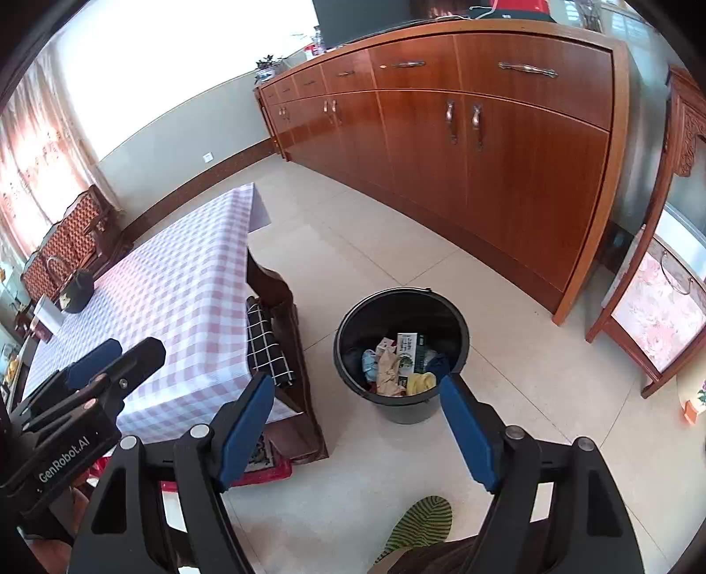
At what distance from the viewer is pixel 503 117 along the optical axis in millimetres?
445

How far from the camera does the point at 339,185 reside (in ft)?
4.833

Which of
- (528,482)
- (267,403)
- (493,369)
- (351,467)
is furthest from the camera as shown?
(493,369)

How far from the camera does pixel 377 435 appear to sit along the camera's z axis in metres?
0.587

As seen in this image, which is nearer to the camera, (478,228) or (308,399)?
(308,399)

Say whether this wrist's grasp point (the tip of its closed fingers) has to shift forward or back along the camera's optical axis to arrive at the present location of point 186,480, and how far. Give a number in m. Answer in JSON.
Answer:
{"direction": "back", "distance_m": 0.078}

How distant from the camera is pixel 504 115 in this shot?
44.0cm

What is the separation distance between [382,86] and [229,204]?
25.74 inches

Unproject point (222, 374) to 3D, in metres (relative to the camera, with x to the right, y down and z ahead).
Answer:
(-0.132, 0.070, 0.240)

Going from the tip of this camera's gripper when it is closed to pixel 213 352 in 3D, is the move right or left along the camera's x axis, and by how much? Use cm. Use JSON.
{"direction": "left", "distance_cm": 15.5}

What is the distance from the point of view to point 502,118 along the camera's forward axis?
44.8 cm

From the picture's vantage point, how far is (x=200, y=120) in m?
1.815

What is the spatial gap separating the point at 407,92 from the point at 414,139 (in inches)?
6.65

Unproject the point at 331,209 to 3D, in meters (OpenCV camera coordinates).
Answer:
(-0.125, -0.479, 1.308)

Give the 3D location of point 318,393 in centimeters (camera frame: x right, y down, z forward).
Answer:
(-10.0, 23.7, 69.3)

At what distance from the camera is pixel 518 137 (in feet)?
1.475

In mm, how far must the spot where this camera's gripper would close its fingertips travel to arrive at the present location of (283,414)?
235

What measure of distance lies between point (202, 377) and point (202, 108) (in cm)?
275.6

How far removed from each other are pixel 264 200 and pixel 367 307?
1.408 metres

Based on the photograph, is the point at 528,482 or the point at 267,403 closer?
the point at 528,482

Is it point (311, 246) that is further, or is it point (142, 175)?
point (142, 175)

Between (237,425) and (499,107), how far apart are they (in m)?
0.712

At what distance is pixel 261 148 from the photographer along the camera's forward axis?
91.97 inches

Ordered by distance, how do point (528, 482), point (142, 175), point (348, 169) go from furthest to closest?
point (142, 175) → point (348, 169) → point (528, 482)

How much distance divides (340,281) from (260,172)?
5.904 feet

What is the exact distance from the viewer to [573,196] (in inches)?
16.25

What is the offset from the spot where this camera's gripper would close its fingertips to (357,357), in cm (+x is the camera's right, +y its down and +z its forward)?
(0.3, 7.9, 45.2)
